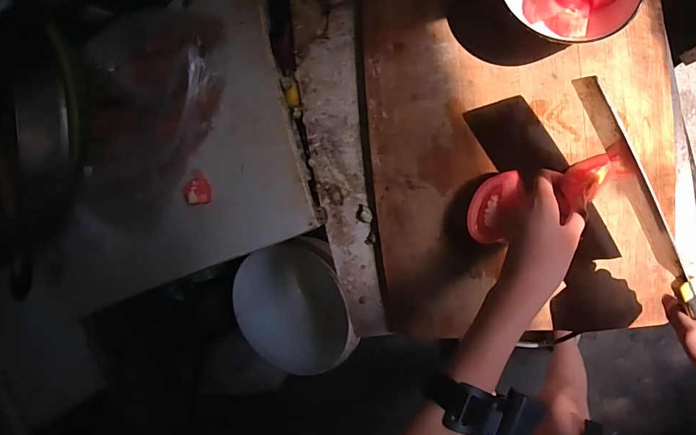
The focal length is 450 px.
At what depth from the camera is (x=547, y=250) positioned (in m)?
0.344

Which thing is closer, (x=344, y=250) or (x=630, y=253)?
(x=630, y=253)

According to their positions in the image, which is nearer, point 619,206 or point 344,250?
point 619,206

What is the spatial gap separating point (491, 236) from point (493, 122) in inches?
4.71

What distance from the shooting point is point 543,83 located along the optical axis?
0.411 meters

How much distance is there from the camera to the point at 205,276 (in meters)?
1.700

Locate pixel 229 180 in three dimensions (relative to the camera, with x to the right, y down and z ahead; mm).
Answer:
(-150, -44, 546)

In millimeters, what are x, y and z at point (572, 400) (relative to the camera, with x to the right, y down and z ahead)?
(368, 325, 656)

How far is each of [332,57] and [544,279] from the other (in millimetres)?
356

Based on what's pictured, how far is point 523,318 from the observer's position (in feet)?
1.065

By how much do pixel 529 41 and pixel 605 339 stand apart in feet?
3.769

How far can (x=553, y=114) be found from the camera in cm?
41.4

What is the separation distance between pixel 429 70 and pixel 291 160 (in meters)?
0.179

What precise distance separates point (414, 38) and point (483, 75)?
0.087 metres

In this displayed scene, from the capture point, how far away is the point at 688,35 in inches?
39.03

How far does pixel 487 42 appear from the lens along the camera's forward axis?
1.395 feet

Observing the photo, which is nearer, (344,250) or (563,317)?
(563,317)

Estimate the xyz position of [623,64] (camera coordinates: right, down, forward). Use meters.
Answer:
(0.275, -0.165, 0.378)

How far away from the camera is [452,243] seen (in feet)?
1.558

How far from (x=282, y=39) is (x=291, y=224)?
0.238 m

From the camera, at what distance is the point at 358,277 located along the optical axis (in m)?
0.551
